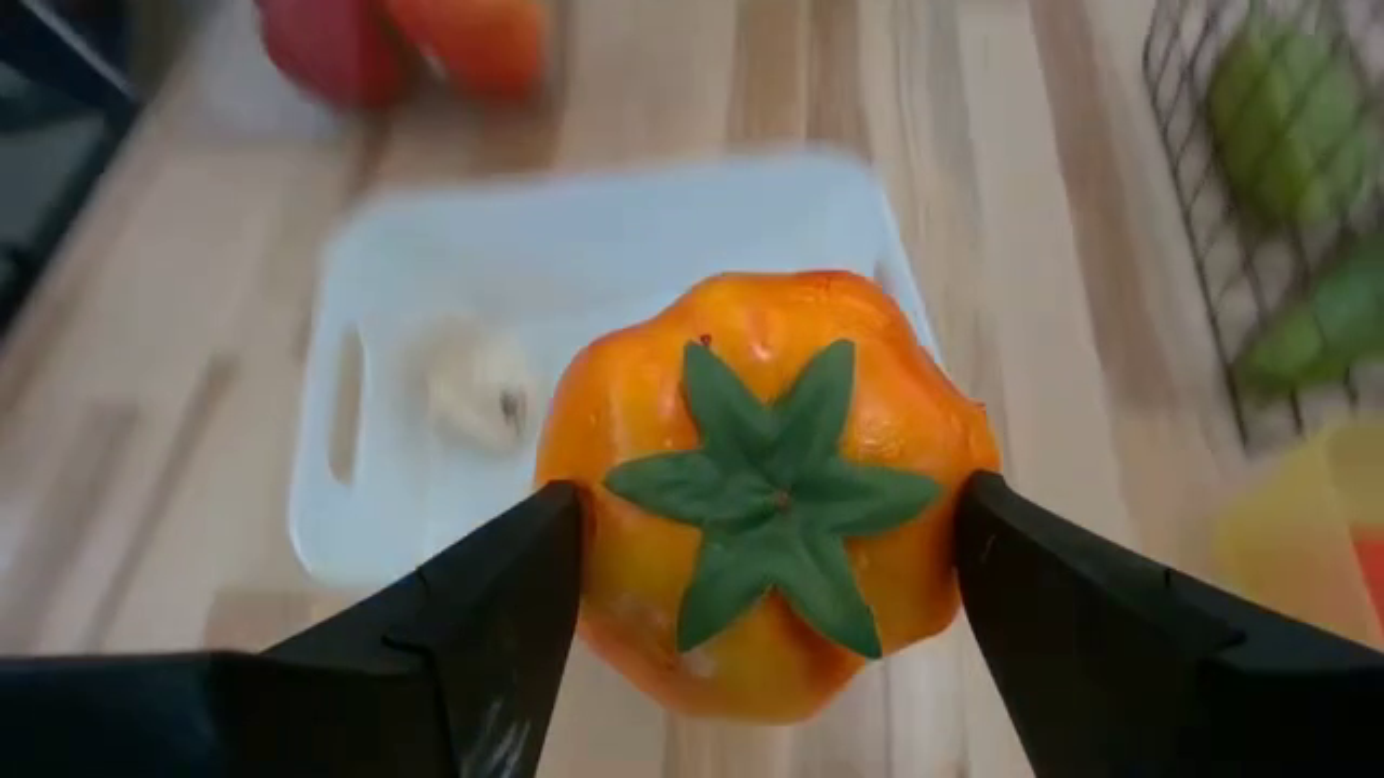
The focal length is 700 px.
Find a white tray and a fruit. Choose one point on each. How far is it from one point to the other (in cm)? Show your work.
White tray: at (559, 256), depth ≈ 28.2 cm
Fruit: at (766, 439), depth ≈ 10.1 cm
Offset across the image ≈ 9.1 cm
Depth offset = 28.2 - 10.1 = 18.1 cm
Total distance = sqrt(offset across the image^2 + depth offset^2) = sqrt(9.1^2 + 18.1^2) = 20.3 cm
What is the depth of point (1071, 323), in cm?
31.4
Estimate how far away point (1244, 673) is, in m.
0.054
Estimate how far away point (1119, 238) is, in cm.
33.4
